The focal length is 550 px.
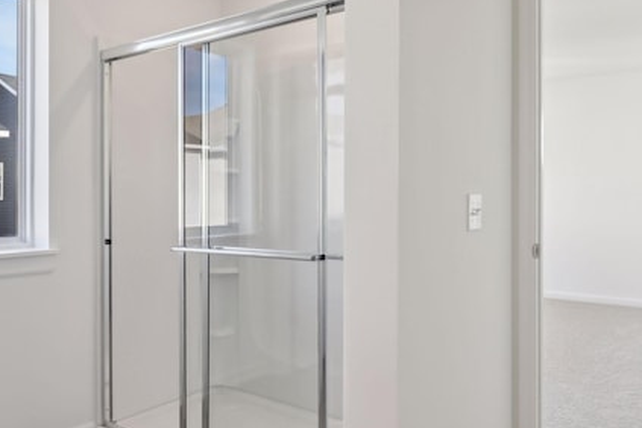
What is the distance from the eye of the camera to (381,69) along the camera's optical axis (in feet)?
4.82

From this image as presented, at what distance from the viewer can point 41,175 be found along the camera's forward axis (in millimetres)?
2406

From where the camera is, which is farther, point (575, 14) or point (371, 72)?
point (575, 14)

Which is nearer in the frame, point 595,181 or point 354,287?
point 354,287

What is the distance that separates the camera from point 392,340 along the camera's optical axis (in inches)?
58.2

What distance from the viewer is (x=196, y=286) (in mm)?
2652

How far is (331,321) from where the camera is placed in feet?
8.84

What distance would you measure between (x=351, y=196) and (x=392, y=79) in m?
0.33

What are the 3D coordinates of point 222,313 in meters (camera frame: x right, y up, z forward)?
(-0.48, -0.48, 2.67)

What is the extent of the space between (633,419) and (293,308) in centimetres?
189

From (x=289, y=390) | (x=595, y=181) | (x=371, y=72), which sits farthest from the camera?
(x=595, y=181)

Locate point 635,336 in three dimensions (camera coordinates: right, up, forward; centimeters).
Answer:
(264, -103, 500)

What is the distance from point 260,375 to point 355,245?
151cm

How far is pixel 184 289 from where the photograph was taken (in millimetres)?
2449

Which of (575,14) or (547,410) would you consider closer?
(547,410)

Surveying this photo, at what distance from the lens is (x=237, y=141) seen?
252cm

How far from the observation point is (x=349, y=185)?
1543 millimetres

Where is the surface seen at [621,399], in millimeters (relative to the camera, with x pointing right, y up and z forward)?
(1718, -1071, 3394)

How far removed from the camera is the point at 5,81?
2.38 m

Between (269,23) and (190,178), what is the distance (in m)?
0.77

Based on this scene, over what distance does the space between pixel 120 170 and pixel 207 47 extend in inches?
30.9

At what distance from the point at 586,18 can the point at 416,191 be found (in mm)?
3726

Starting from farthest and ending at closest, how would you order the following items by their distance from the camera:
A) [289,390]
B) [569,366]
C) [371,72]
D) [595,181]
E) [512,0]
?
[595,181], [569,366], [289,390], [512,0], [371,72]
